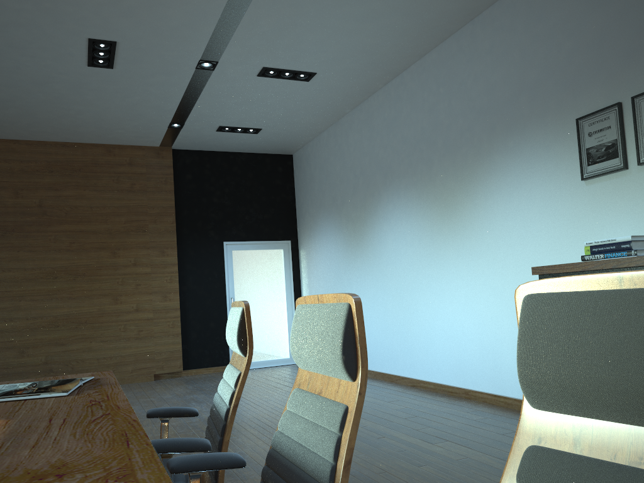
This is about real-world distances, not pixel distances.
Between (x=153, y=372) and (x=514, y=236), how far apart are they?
6008 mm

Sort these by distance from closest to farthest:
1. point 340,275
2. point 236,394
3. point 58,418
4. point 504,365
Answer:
point 58,418
point 236,394
point 504,365
point 340,275

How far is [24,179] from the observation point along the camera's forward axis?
8155mm

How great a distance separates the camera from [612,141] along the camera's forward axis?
13.2 feet

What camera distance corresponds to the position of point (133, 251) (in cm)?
868

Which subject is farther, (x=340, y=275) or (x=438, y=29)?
(x=340, y=275)

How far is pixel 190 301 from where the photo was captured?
908 cm

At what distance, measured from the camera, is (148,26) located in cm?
514

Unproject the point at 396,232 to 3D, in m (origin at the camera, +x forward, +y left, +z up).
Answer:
(6.84, -0.91, 0.43)

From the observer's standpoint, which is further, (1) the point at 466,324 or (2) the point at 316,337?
(1) the point at 466,324

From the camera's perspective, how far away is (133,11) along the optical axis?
4870 millimetres

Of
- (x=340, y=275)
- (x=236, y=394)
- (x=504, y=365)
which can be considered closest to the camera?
(x=236, y=394)

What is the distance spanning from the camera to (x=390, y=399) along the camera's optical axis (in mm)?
5918

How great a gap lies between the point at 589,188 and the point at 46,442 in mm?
4084

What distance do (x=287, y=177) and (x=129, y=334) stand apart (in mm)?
3786

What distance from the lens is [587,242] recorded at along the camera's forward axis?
391 centimetres

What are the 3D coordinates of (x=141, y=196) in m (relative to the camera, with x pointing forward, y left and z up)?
(8.79, 2.85, 1.12)

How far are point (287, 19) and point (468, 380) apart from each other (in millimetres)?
3927

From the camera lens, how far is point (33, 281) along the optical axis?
8109 millimetres

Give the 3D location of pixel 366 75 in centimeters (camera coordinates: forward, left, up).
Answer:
(660, -53, 228)

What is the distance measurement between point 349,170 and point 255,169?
2349mm

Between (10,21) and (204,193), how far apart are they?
15.0 ft
